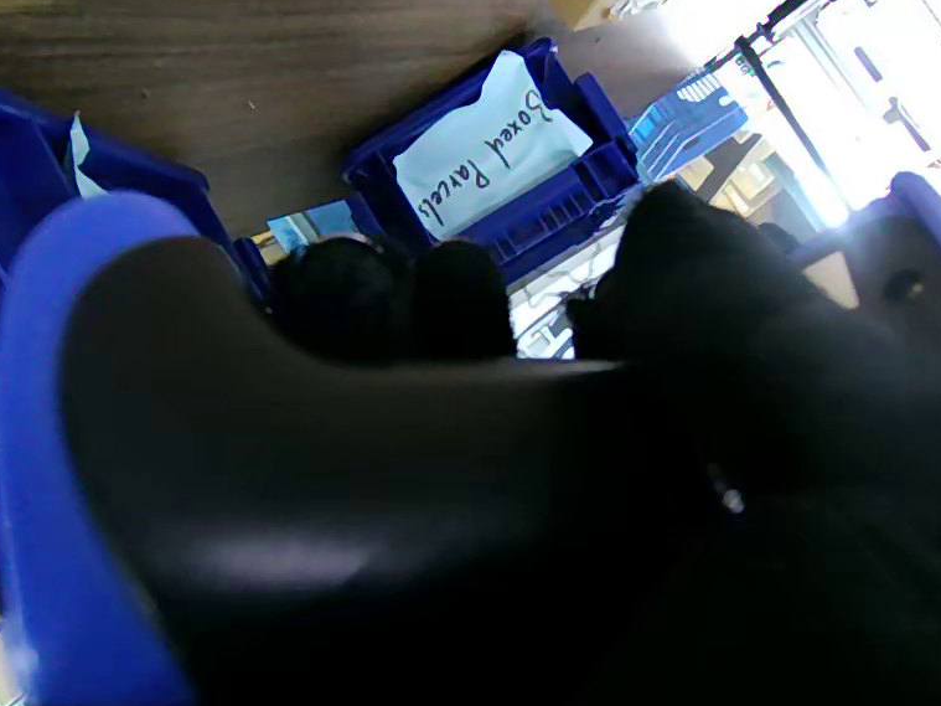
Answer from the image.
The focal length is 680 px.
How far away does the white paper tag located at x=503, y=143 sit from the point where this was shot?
Looks like 50.0 centimetres.
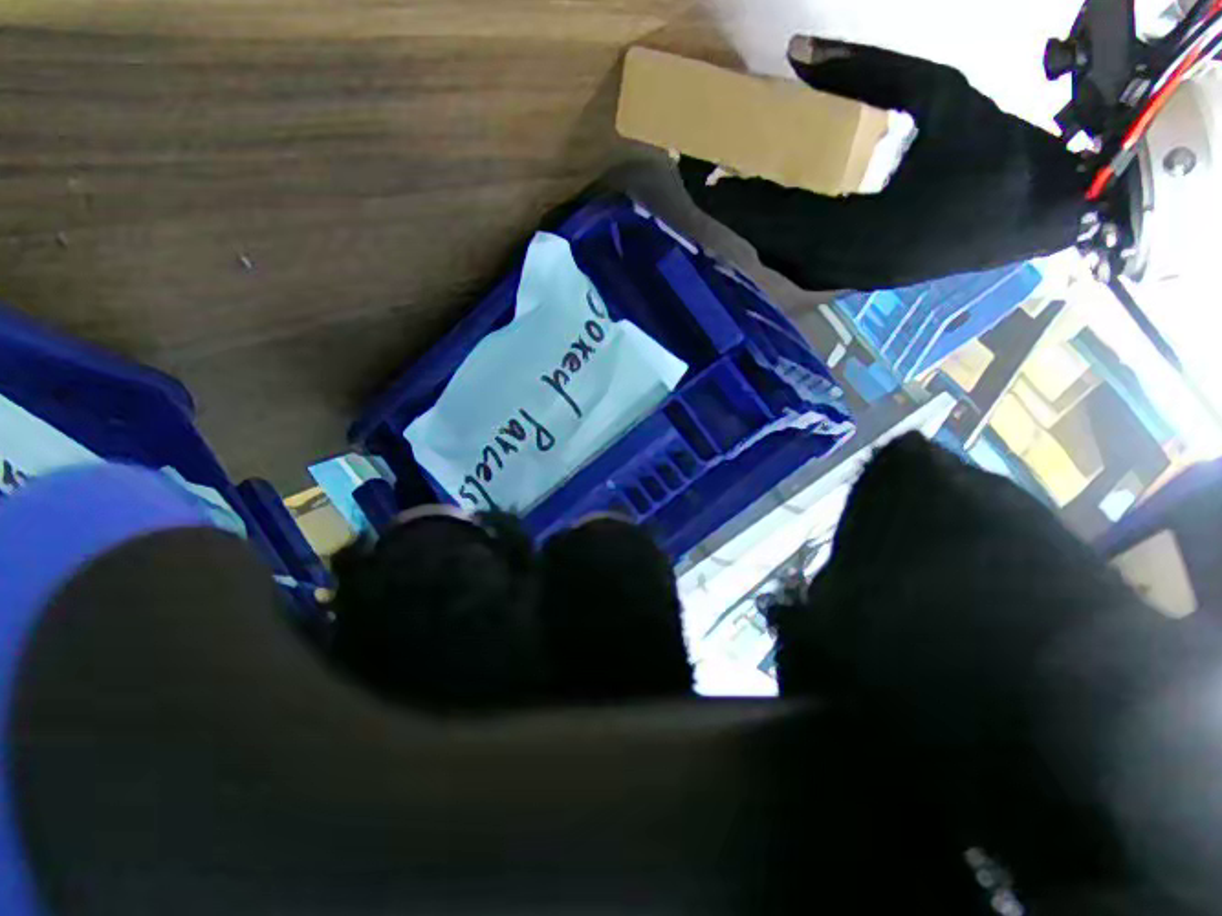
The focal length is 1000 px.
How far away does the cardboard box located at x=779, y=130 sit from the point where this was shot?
Looks like 39.0 centimetres.
